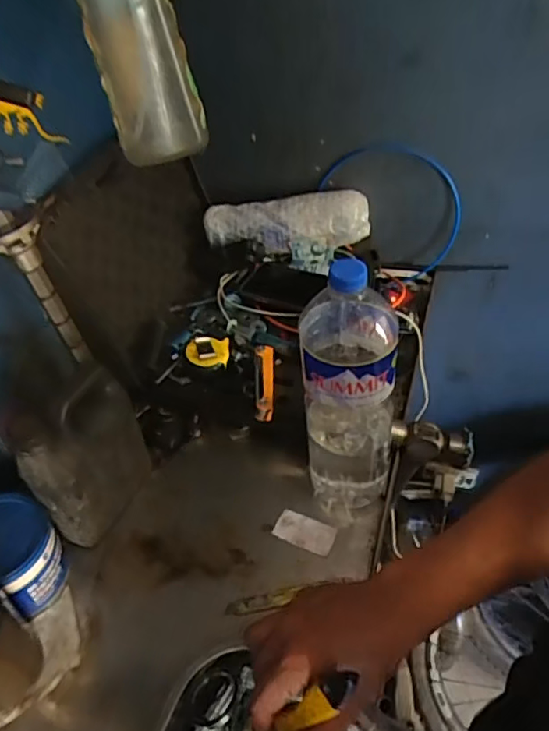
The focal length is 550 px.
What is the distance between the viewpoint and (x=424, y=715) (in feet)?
3.55

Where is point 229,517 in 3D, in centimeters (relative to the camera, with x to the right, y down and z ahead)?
(-5.2, 17.7, 64.0)

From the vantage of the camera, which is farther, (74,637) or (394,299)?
(394,299)

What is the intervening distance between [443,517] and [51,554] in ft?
3.07

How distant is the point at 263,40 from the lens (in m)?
0.69

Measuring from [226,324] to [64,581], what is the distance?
1.259 feet

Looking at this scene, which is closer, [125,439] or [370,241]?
[125,439]

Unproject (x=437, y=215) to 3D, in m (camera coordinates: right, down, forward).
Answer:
(0.252, -0.232, 0.847)

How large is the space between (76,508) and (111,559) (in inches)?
3.52

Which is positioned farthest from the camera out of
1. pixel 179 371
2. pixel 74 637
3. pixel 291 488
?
pixel 179 371

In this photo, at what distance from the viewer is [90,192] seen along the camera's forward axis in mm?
659

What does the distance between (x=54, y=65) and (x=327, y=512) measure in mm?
565

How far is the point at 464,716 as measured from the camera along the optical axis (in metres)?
1.07

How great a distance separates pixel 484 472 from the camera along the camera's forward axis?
1226 mm

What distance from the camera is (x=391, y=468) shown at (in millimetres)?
661

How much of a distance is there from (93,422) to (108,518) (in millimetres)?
128

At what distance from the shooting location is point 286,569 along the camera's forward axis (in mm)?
588

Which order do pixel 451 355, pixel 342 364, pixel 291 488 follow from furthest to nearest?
pixel 451 355, pixel 291 488, pixel 342 364

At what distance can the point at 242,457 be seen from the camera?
71.0cm

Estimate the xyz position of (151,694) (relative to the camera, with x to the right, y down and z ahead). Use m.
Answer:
(-0.119, 0.319, 0.531)

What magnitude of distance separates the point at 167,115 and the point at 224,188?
613 mm

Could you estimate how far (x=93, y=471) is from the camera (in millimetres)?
570

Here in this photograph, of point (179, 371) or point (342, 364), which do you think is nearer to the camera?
point (342, 364)
